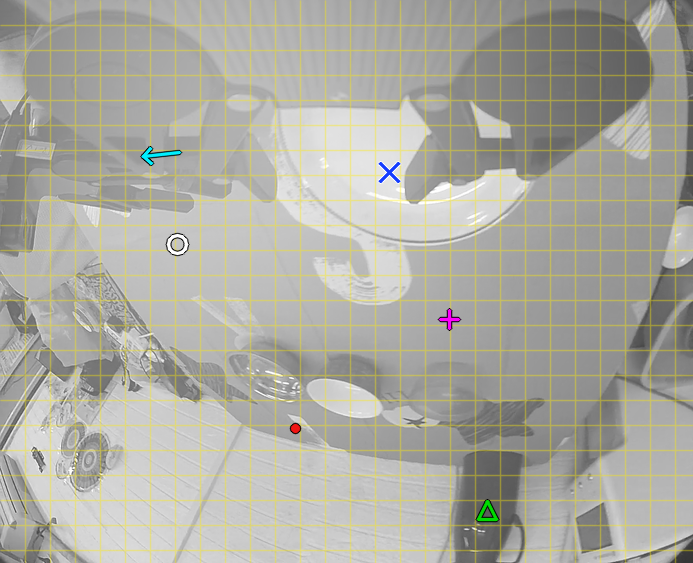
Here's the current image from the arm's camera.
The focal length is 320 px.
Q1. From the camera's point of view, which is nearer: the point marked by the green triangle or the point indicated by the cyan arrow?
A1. point indicated by the cyan arrow

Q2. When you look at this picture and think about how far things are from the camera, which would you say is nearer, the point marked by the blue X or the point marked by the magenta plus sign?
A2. point marked by the blue X

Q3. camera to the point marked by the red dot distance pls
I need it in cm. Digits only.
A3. 76.0

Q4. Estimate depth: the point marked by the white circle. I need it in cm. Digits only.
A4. 40.6

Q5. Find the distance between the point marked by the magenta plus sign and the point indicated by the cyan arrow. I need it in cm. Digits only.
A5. 32.8

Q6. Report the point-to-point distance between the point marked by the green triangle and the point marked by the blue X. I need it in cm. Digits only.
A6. 64.1

